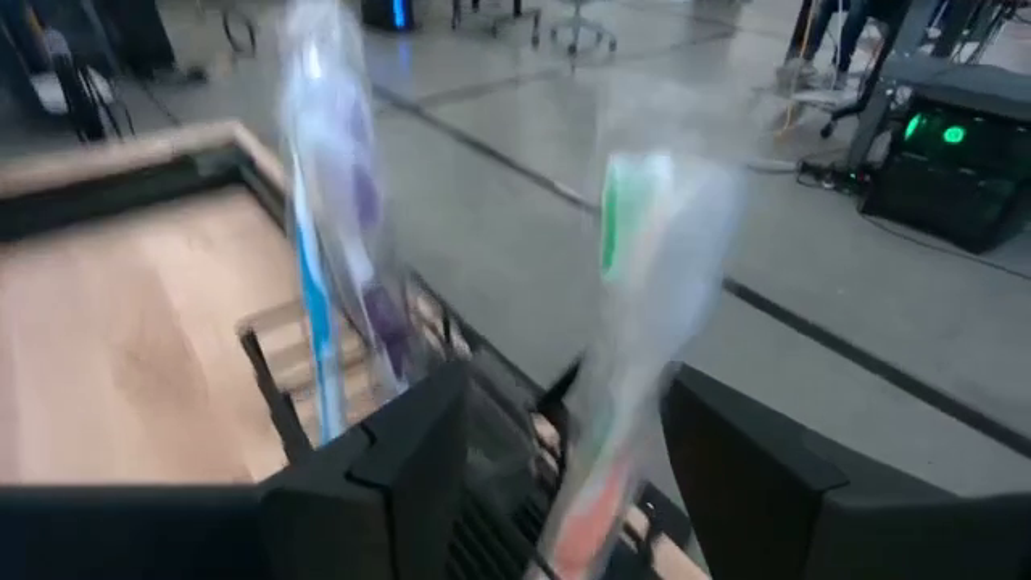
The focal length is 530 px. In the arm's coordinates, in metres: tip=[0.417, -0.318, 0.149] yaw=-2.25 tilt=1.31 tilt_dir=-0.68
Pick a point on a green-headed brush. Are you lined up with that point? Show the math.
Green-headed brush: at (621, 421)
Spot straight below the gripper: (552, 531)
Offset right in the image ≈ 0.018 m
Offset up in the image ≈ 0.012 m
Image right, in the arm's axes = (cos(yaw), sin(yaw)) = (cos(-2.25), sin(-2.25)) = (-0.628, -0.778)
Image up, in the arm's axes = (-sin(yaw), cos(yaw)) = (0.778, -0.628)
Move = offset right × image right + offset up × image up = 0.018 × (-0.628, -0.778) + 0.012 × (0.778, -0.628) = (-0.002, -0.022) m
Target = tip + move = (0.417, -0.318) + (-0.002, -0.022) = (0.415, -0.340) m
Length of the move = √((-0.002)² + (-0.022)²) = 0.022 m
Lined up (within 0.02 m)? 0.022 ≥ 0.02, so no
